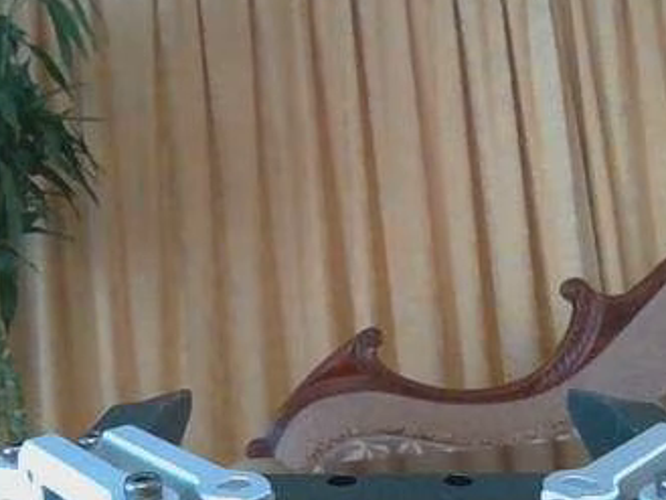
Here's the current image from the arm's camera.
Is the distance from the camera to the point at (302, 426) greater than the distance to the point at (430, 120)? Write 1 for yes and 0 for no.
0

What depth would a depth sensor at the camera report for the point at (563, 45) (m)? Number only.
2.67

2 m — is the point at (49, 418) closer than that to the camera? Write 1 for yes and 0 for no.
0

